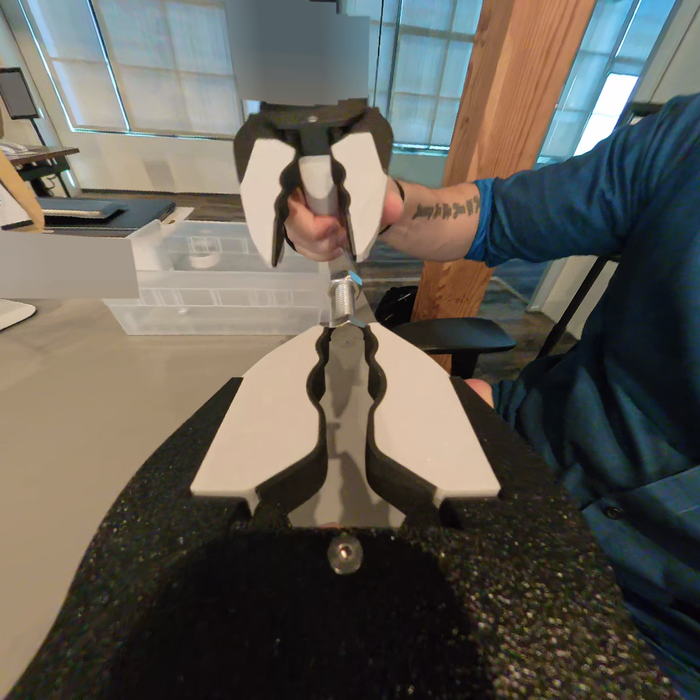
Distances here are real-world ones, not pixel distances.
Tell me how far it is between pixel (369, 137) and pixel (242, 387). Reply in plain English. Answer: It comes to 0.175 m.
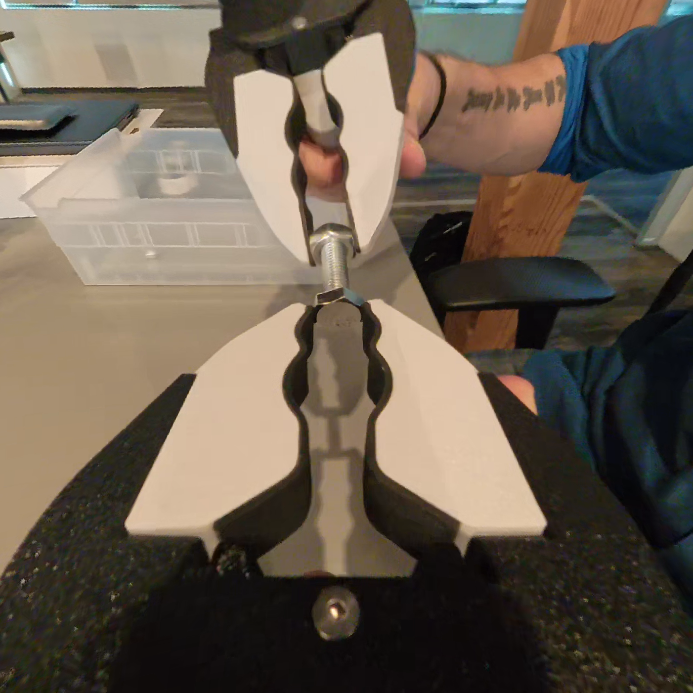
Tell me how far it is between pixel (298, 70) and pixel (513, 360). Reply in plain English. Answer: It comes to 0.428 m.
